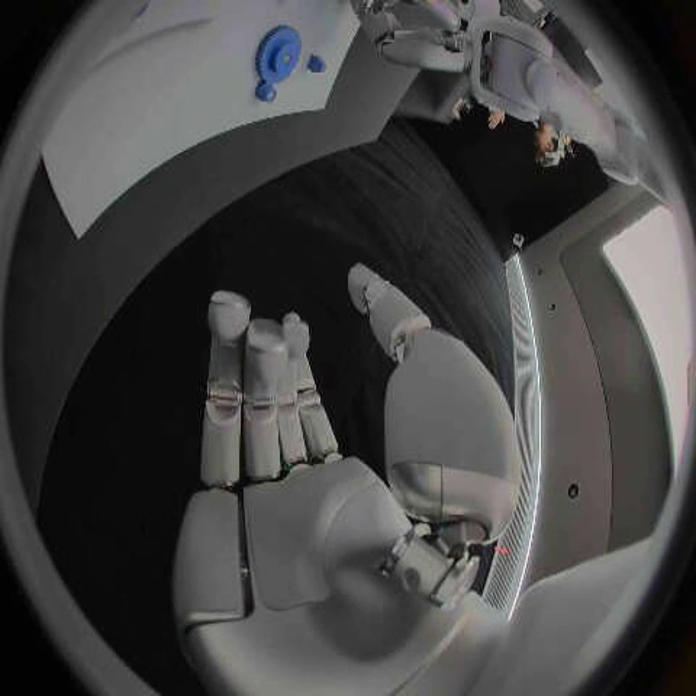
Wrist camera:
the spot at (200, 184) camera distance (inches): 7.1
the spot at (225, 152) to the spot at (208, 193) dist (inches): 2.1
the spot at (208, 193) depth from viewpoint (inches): 8.0
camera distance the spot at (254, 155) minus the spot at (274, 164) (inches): -2.3
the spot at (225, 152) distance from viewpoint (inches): 7.1
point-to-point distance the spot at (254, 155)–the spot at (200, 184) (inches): 3.8
